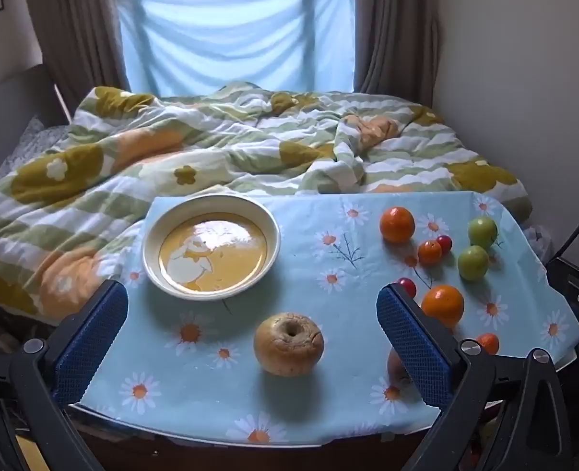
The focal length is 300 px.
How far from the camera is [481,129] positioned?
1042 mm

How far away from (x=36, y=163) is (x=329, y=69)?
5.023 ft

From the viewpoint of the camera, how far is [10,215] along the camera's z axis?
574 millimetres

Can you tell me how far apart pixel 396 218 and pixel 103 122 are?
1072mm

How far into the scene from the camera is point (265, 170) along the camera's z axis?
0.883 meters

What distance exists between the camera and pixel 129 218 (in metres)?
0.730

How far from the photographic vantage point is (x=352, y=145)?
3.010ft

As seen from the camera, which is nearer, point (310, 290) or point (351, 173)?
point (310, 290)

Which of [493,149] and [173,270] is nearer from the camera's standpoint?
[173,270]

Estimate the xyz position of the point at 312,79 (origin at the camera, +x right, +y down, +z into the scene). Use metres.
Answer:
(0.152, -0.883, 1.528)

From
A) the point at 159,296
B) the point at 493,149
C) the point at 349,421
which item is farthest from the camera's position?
the point at 493,149

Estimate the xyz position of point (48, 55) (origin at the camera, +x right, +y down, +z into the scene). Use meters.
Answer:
(-1.250, -0.911, 0.934)

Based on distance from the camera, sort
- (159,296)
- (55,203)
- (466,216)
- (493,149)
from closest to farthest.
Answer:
(159,296) < (466,216) < (55,203) < (493,149)

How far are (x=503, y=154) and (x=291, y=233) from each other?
104.4 centimetres

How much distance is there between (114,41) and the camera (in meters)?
1.025

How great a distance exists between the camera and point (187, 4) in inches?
43.84

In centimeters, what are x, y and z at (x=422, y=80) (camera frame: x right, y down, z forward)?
(76.7, -82.0, 135.5)

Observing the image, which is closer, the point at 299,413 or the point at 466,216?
the point at 299,413

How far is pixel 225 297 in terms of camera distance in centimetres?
34.1

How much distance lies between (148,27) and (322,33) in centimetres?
96.2

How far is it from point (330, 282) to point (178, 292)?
0.656 ft

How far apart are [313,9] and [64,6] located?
1.320 metres

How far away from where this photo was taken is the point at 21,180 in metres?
0.609
